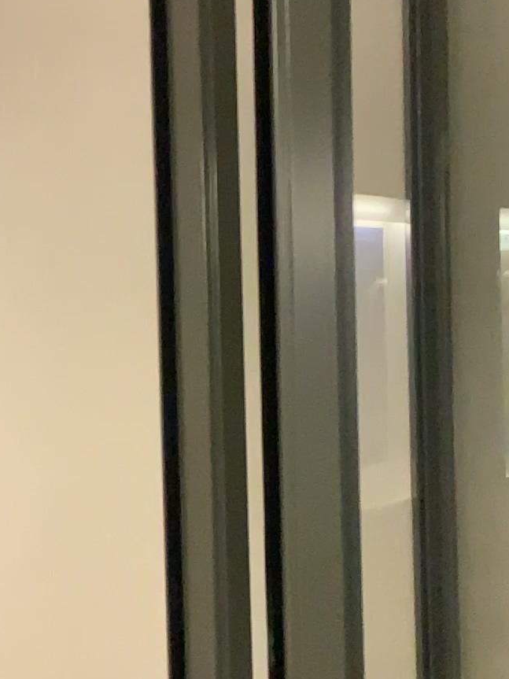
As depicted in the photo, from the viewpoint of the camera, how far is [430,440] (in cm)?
117

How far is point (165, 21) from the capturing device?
3.96ft

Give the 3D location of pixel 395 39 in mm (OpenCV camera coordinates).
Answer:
(128, -272, 1150)

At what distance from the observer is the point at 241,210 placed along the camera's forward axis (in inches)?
46.7

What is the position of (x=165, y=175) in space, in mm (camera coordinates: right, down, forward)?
(-89, -162, 1240)

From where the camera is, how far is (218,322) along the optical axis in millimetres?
1224

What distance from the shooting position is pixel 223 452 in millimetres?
1222

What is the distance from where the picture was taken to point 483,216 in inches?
45.9

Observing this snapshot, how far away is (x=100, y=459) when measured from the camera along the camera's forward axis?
265 cm

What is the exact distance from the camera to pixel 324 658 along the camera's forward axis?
111 cm

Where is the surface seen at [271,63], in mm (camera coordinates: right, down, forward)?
(15, -250, 1144)

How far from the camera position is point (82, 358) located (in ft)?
8.74
